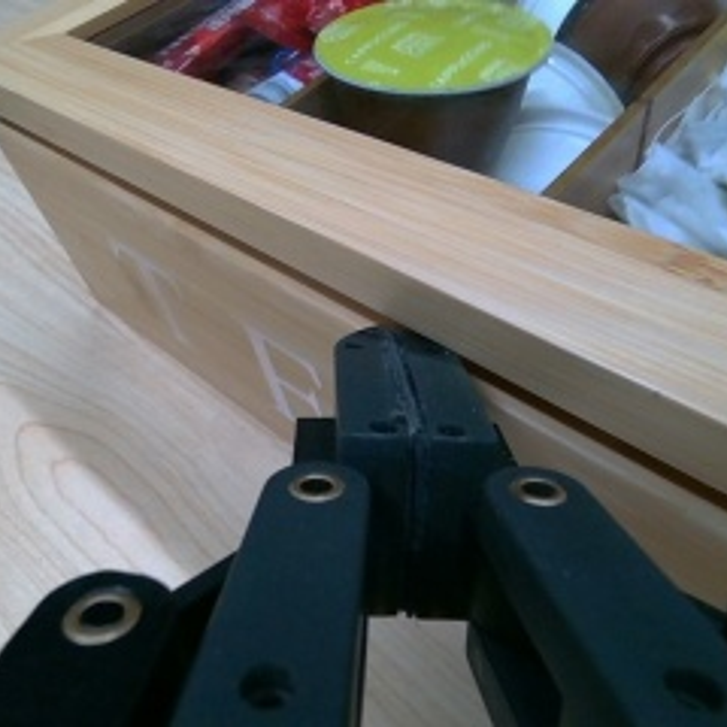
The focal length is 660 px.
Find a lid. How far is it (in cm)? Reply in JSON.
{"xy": [413, 49], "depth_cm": 14.1}
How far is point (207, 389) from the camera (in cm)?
20.4
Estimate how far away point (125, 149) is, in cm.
13.5
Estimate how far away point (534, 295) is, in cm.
8.0
